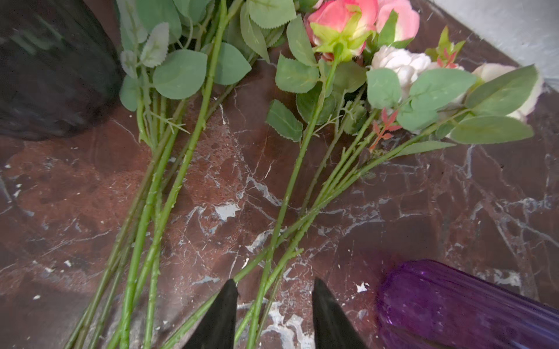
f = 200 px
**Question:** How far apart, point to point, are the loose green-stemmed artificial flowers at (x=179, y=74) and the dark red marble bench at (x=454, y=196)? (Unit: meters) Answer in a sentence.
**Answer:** The distance of the loose green-stemmed artificial flowers at (x=179, y=74) from the dark red marble bench at (x=454, y=196) is about 0.338 meters.

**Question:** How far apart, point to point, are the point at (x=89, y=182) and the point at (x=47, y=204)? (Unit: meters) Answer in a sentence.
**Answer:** The distance of the point at (x=89, y=182) from the point at (x=47, y=204) is about 0.030 meters.

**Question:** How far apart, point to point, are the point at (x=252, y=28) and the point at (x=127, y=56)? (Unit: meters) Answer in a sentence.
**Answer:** The distance of the point at (x=252, y=28) from the point at (x=127, y=56) is about 0.104 meters.

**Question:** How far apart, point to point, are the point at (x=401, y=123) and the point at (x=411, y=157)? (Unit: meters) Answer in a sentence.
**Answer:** The distance of the point at (x=401, y=123) from the point at (x=411, y=157) is about 0.069 meters.

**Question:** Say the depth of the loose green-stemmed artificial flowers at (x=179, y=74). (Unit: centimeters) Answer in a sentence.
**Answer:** The loose green-stemmed artificial flowers at (x=179, y=74) lies at roughly 14.4 centimeters from the camera.

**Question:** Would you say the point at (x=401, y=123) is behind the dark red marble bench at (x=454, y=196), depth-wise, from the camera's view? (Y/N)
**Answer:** N

